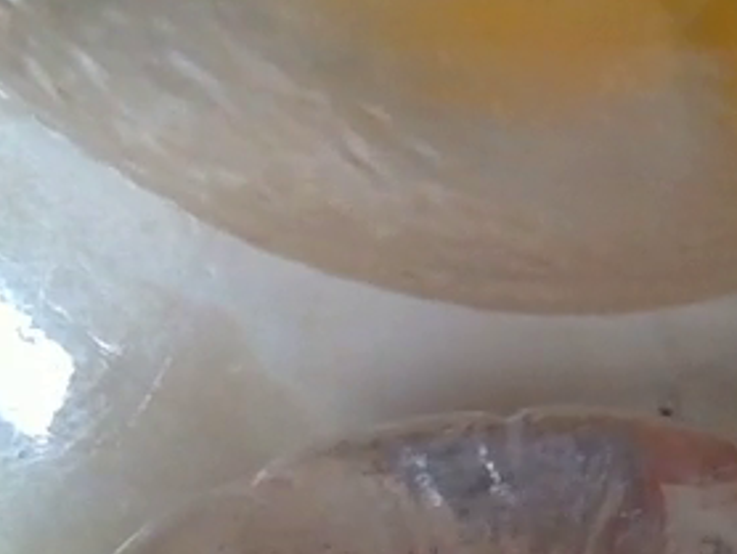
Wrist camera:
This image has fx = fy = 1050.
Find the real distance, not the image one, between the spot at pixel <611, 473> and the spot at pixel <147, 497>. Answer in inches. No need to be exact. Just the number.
2
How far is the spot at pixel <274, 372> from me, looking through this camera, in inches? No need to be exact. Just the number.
4
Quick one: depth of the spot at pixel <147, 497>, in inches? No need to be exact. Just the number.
4
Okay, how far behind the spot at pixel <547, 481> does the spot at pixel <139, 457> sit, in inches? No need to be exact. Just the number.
1
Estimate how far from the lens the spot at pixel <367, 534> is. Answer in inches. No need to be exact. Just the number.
3
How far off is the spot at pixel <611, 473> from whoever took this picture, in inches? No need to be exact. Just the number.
3
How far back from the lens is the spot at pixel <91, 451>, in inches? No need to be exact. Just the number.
4
